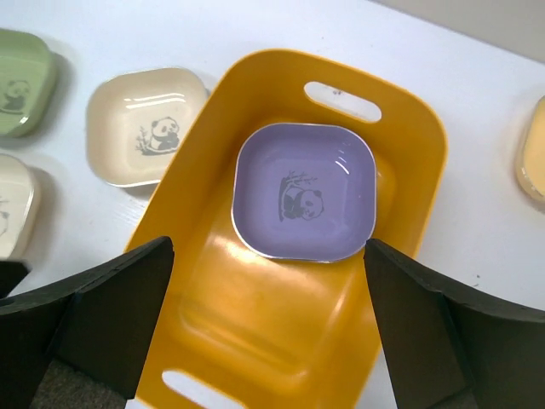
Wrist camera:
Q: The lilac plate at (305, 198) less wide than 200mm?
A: Yep.
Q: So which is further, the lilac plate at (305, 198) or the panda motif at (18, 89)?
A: The panda motif.
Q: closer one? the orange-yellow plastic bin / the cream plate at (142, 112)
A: The orange-yellow plastic bin.
